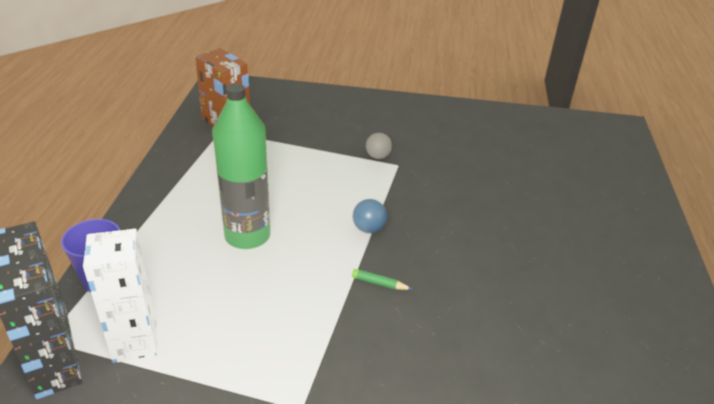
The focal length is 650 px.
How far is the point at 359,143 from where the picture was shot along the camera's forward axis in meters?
1.498

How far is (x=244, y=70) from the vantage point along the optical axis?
1438 mm

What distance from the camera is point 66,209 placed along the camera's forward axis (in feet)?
7.820

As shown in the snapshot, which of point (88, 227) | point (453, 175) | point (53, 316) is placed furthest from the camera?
point (453, 175)

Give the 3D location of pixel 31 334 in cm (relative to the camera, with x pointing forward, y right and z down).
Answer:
(86.9, -43.3, 17.6)

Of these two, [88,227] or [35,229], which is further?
[88,227]

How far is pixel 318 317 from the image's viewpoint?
1083 mm

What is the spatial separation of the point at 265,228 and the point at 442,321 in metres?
0.364

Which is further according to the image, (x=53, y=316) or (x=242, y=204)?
(x=242, y=204)

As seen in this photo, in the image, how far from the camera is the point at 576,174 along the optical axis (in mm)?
1438

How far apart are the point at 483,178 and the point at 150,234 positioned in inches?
27.40

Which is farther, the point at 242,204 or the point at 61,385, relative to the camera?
the point at 242,204

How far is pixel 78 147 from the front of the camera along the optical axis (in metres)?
2.691

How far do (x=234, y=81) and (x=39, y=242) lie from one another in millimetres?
643

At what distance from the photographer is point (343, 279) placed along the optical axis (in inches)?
45.51

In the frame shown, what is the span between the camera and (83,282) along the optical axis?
3.568 ft

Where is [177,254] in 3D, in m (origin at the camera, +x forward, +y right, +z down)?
(1.186, -0.327, 0.096)

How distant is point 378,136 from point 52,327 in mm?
773

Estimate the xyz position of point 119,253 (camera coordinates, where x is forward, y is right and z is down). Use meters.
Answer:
(0.888, -0.322, 0.070)

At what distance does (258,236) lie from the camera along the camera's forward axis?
1197 millimetres

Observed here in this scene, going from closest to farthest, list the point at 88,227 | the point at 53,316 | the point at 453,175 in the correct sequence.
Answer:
the point at 53,316 < the point at 88,227 < the point at 453,175

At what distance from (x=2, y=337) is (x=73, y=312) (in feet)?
3.439

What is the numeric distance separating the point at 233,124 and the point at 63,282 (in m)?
0.409
